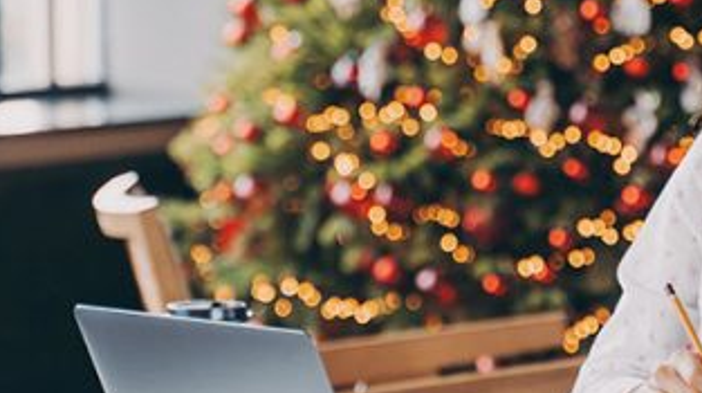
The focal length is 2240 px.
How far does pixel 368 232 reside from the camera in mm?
4637

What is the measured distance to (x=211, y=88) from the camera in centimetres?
514

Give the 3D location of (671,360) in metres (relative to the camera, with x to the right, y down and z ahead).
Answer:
(0.30, 0.15, 2.11)

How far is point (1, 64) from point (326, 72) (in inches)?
63.7

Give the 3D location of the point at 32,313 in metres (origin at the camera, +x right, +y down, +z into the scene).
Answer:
(-0.80, 0.29, 5.62)

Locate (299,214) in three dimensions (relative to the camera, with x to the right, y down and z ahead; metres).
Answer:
(-0.11, 0.04, 4.84)

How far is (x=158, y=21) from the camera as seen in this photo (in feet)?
20.6

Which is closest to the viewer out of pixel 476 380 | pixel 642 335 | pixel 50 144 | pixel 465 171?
pixel 642 335

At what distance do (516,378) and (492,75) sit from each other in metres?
1.52

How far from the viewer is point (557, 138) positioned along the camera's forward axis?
4.45 m

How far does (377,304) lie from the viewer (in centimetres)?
464

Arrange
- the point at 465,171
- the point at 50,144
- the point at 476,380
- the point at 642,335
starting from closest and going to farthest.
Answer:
the point at 642,335
the point at 476,380
the point at 465,171
the point at 50,144

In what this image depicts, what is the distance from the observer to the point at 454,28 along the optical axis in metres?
4.55

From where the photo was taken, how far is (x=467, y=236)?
4.54 metres

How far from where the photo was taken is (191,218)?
5.00 metres

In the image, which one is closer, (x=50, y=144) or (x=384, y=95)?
(x=384, y=95)

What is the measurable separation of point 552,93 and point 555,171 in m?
0.16

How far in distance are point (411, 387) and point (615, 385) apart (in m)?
0.69

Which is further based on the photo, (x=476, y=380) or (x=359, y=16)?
(x=359, y=16)

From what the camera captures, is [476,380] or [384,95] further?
[384,95]

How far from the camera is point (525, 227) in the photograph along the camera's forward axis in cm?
451

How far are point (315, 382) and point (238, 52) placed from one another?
3.27 meters

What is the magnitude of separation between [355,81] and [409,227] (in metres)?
0.34
